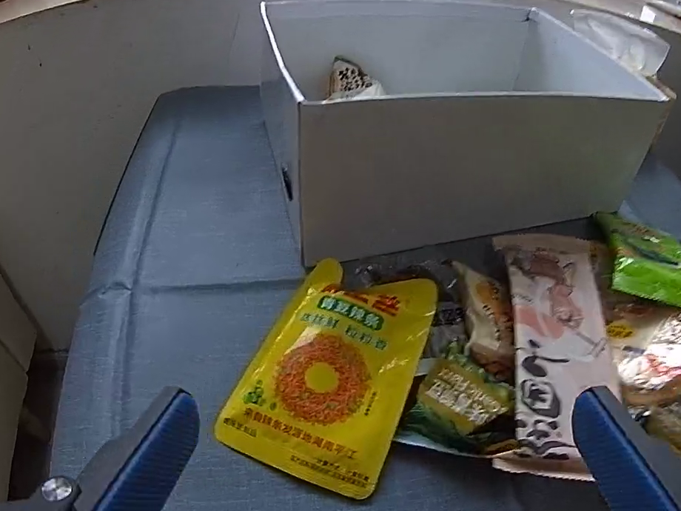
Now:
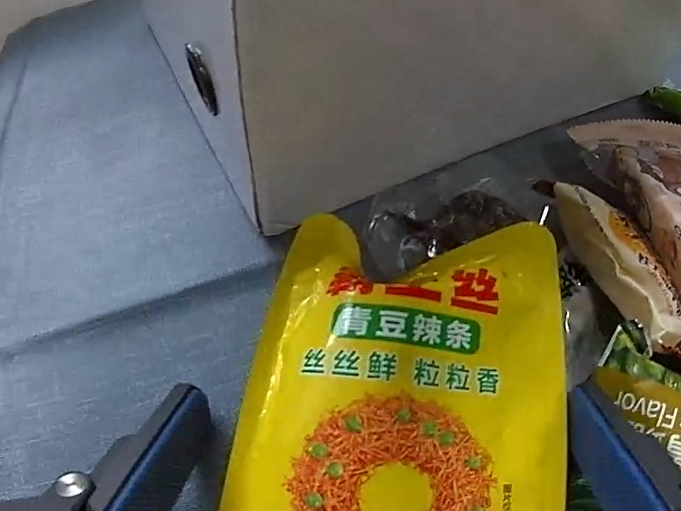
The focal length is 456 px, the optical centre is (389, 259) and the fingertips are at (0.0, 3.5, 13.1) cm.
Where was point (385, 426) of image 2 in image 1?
[325, 346]
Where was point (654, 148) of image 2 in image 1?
[539, 252]
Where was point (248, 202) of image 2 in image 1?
[299, 247]
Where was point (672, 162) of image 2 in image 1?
[543, 261]
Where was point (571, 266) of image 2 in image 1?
[459, 310]
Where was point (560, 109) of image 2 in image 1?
[506, 222]
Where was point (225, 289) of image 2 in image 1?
[276, 285]
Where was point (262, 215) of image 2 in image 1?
[304, 256]
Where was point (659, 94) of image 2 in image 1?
[597, 216]
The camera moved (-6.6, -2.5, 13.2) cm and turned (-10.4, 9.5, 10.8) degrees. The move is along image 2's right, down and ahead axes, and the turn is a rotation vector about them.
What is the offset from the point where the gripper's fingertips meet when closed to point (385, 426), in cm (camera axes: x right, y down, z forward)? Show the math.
Match in image 1: (325, 346)
Lens distortion: small
Without the rotation = (325, 346) rotated by (10.4, -9.5, -10.8) degrees = (258, 282)
Parallax in y = 282 - 426 = -144 px
Pixels from centre = 282 - 259 = 23 px
Depth = (focal length × move down - pixels from centre × move ahead) / parallax = (456 × (-2.5) - 23 × 13.2) / (-144) = (-1140 - 303.6) / (-144) = -1443.6 / (-144) = 10.0 cm
Right of the camera ≈ -0.1 cm
Down from the camera ≈ 3.9 cm
From the fingertips = (right, down, depth) - fingertips = (-0.1, 3.9, 10.0) - (0.0, 3.5, 13.1) = (-0.1, 0.4, -3.1) cm
Is that point where the fingertips would close? maybe
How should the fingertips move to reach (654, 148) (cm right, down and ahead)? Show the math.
Match in image 1: (539, 252)
Lens distortion: too large to triangulate
Estimated depth ≈ 15.4 cm
Right of the camera ≈ 10.5 cm
Down from the camera ≈ -4.4 cm
From the fingertips = (right, down, depth) - fingertips = (10.5, -4.4, 15.4) - (0.0, 3.5, 13.1) = (10.5, -7.9, 2.3) cm
Is that point where the fingertips would close? no
